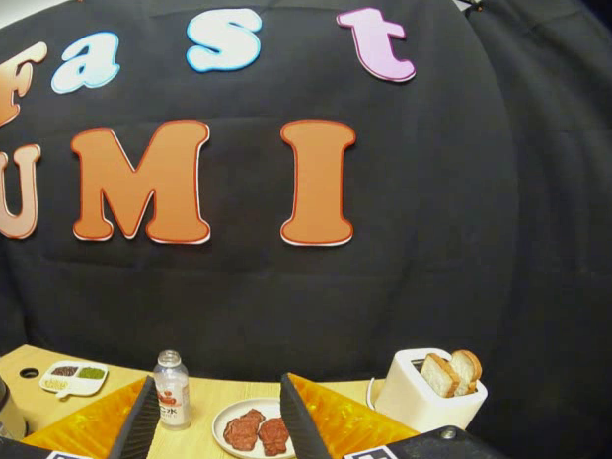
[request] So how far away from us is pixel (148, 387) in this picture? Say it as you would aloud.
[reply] Four inches.
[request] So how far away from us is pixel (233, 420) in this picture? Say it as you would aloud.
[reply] Nineteen inches.
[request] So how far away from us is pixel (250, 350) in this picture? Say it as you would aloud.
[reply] Twenty-eight inches.
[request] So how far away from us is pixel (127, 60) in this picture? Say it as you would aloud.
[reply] Twenty-four inches.
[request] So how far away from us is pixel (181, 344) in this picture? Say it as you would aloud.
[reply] Twenty-seven inches.
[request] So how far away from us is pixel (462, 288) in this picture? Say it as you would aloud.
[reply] Twenty-nine inches.
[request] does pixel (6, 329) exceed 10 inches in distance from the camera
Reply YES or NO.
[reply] YES.
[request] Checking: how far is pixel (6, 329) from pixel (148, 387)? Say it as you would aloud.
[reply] Forty-nine inches.
